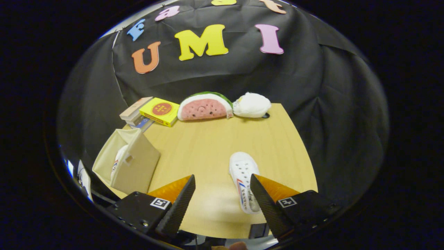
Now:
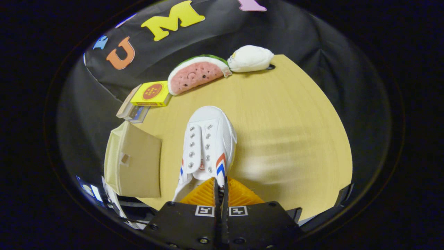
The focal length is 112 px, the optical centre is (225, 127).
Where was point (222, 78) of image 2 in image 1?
[224, 118]
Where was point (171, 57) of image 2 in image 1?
[187, 83]
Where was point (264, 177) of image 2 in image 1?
hidden
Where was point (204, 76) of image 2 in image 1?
[211, 113]
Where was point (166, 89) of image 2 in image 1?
[175, 112]
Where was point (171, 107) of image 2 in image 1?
[175, 129]
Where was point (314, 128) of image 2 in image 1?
[286, 167]
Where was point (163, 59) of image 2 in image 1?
[180, 82]
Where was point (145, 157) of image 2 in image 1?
[144, 163]
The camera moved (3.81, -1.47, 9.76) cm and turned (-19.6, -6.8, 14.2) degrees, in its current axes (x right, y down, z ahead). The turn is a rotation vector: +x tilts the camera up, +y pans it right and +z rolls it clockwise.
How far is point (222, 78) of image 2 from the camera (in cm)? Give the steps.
In image 1: (224, 118)
Lens distortion: too large to triangulate
Depth by eye ~ 45.7 cm
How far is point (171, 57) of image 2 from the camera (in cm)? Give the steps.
In image 1: (187, 83)
Lens distortion: too large to triangulate
Depth by eye ~ 52.7 cm
